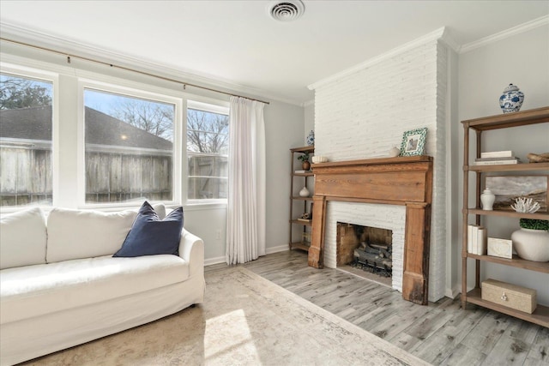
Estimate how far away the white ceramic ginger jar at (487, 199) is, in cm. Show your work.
Edge pixels: (487, 188), (487, 210)
True size ≈ 19.4 cm
Size in the image = 210 - 188 = 22 px
Focal length ≈ 260 px
Depth = focal length · true size / size in the image = 260 · 19.4 / 22 = 229.3 cm
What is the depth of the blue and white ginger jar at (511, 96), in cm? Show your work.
Edge pixels: (511, 83), (511, 112)
True size ≈ 24.5 cm
Size in the image = 112 - 83 = 29 px
Depth = focal length · true size / size in the image = 260 · 24.5 / 29 = 219.7 cm
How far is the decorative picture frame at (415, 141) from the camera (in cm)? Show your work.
Edge pixels: (413, 129), (413, 156)
True size ≈ 26.4 cm
Size in the image = 156 - 129 = 27 px
Depth = focal length · true size / size in the image = 260 · 26.4 / 27 = 254.2 cm
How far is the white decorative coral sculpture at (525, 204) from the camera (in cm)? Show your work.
Edge pixels: (510, 205), (540, 206)
True size ≈ 23.5 cm
Size in the image = √((540 - 510)² + (206 - 205)²) = 30 px
Depth = focal length · true size / size in the image = 260 · 23.5 / 30 = 203.7 cm
